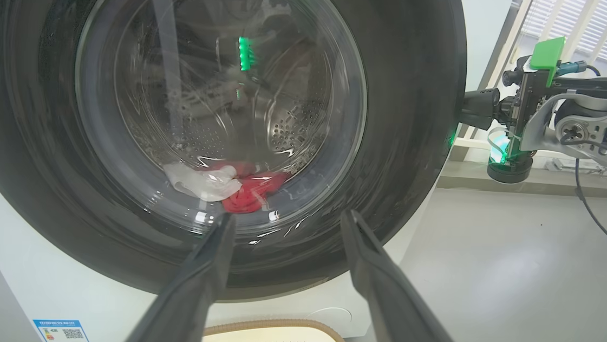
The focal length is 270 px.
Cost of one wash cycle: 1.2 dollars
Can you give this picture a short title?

Robot at a Washing Machine

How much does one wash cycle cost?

1.2 dollars

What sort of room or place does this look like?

Indoors, by a railing or window frame

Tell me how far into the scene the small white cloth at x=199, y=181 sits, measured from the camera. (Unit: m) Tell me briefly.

Close to 0.403 metres.

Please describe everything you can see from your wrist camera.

I'm facing the round door of a front-loading machine, with a red cloth and a white cloth visible behind the glass. Two dark gripper fingers reach in from the bottom, and another gripper or robot arm with a green part is at the right, by the edge of the door. A pale floor and some light-coloured bars are visible beyond it.

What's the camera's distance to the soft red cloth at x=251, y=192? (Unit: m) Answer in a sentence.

The soft red cloth at x=251, y=192 sits about 0.398 metres away.

